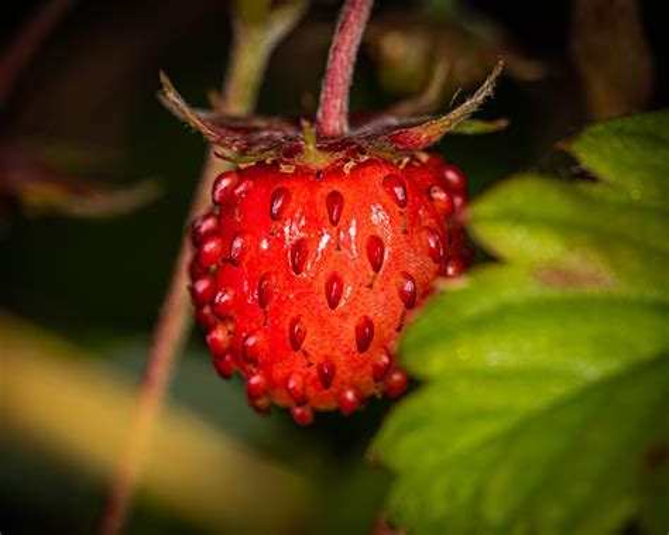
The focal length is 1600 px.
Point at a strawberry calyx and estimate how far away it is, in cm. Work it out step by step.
Location: (305, 140)
Edges: (178, 117), (491, 92)
Span in the image = √((491 − 178)² + (117 − 92)²) = 314 px
Real span ≈ 1.4 cm
Distance from the camera = focal length × real span ÷ span in the image = 1600 × 1.4 ÷ 314 = 7.1 cm
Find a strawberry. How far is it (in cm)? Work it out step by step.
Location: (322, 253)
Edges: (257, 408), (500, 64)
Span in the image = √((500 − 257)² + (408 − 64)²) = 421 px
Real span ≈ 1.8 cm
Distance from the camera = focal length × real span ÷ span in the image = 1600 × 1.8 ÷ 421 = 6.8 cm
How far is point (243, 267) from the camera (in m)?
0.068
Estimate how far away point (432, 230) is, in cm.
6.7
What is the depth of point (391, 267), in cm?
6.7
